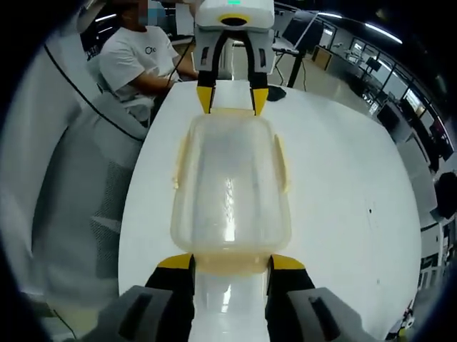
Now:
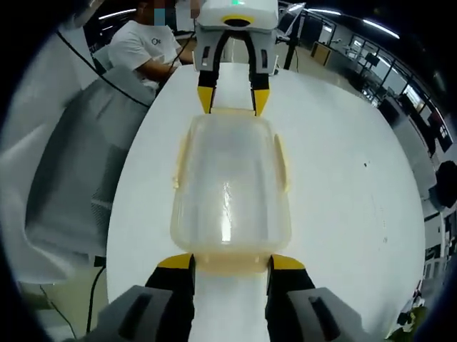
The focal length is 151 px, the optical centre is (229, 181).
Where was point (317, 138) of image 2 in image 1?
[325, 188]
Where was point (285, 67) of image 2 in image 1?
[290, 82]
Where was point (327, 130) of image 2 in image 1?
[336, 174]
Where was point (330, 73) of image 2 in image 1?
[331, 78]
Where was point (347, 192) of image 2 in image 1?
[346, 246]
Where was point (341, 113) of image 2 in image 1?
[350, 145]
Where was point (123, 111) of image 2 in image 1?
[112, 152]
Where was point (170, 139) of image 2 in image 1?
[166, 195]
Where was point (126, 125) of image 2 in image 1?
[117, 169]
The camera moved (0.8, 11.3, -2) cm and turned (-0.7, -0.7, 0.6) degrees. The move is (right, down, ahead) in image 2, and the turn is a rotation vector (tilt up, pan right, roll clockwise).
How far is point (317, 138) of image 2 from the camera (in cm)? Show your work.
Match in image 1: (325, 188)
Lens distortion: too large to triangulate
Depth by eye ≈ 30.6 cm
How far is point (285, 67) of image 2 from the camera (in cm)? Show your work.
Match in image 1: (290, 82)
Lens distortion: too large to triangulate
Depth by eye ≈ 67.9 cm
